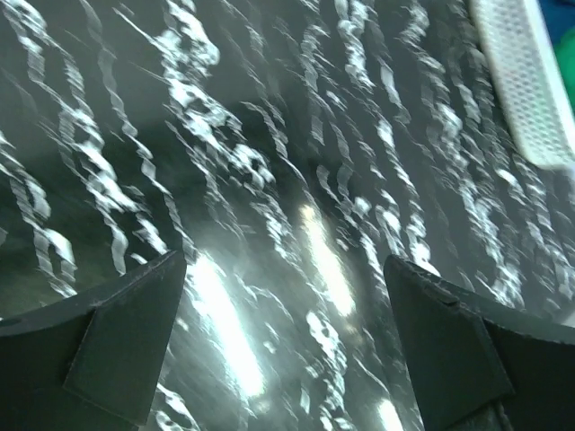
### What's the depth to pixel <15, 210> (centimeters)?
about 27.2 centimeters

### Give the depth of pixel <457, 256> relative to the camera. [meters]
about 0.479 meters

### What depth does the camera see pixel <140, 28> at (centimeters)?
about 32.4 centimeters

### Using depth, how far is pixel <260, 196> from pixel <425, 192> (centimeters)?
about 23.3 centimeters

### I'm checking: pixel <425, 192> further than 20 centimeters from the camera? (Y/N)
Y

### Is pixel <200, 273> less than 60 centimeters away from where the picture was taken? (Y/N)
Y

